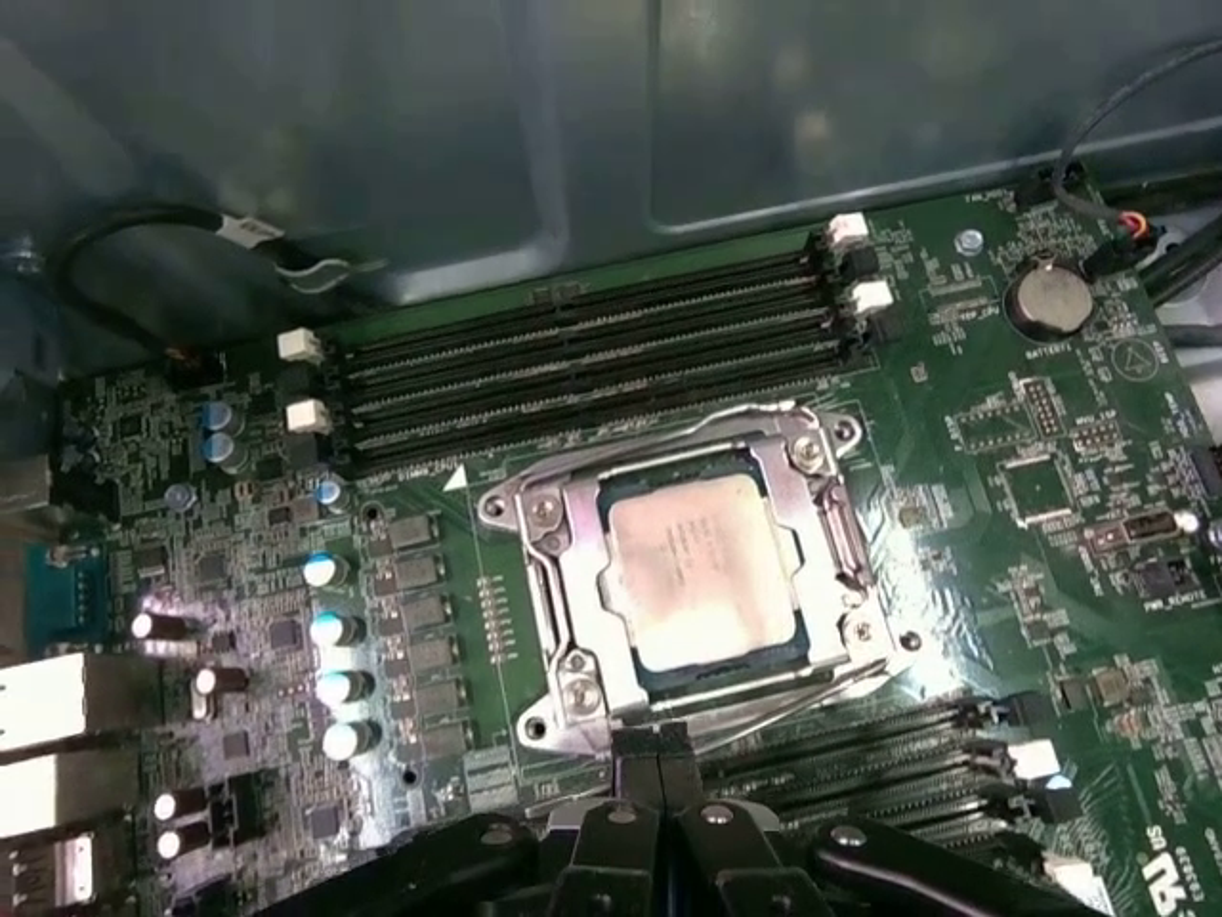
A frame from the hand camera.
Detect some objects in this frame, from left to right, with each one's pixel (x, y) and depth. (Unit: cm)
cylindrical capacitor: [146, 625], 17.9 cm
cylindrical capacitor: [170, 805], 16.9 cm
cylindrical capacitor: [172, 843], 16.7 cm
cylindrical capacitor: [178, 497], 19.8 cm
cylindrical capacitor: [209, 681], 17.6 cm
cylindrical capacitor: [218, 417], 19.7 cm
cylindrical capacitor: [222, 451], 19.5 cm
cylindrical capacitor: [321, 570], 18.6 cm
cylindrical capacitor: [327, 629], 18.2 cm
cylindrical capacitor: [331, 493], 19.1 cm
cylindrical capacitor: [333, 690], 17.8 cm
cylindrical capacitor: [342, 742], 17.5 cm
black memory slot: [560, 384], 20.4 cm
black memory slot: [592, 344], 20.6 cm
silver CPU processor: [716, 564], 18.5 cm
black memory slot: [726, 279], 20.9 cm
black memory slot: [806, 363], 20.3 cm
green motherboard: [1037, 509], 19.5 cm
black cable: [1085, 207], 19.9 cm
black cable: [1184, 337], 22.0 cm

